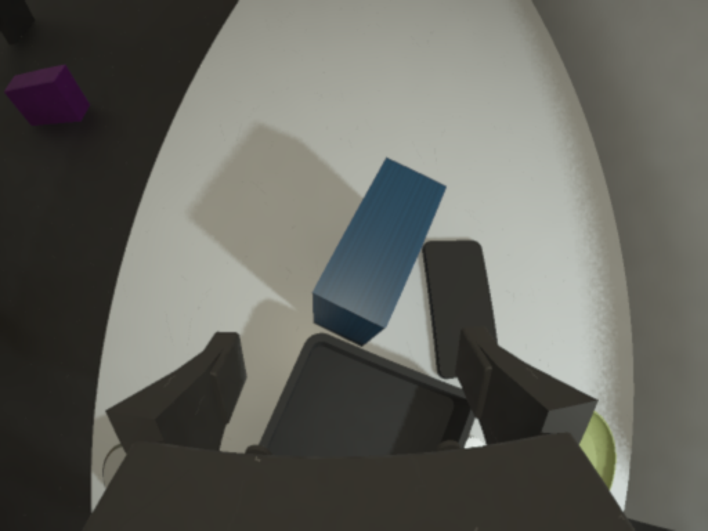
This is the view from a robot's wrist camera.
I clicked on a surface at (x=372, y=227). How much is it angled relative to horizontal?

~0°.

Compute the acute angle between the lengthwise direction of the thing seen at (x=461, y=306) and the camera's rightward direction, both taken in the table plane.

~86°.

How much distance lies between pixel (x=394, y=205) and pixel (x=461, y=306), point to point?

~15.5 centimeters.

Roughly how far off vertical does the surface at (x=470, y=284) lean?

~90°.

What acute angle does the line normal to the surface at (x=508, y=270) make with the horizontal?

~90°.

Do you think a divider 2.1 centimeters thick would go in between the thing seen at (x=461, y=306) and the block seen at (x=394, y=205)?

Nope.

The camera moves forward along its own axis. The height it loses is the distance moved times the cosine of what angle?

~20°.

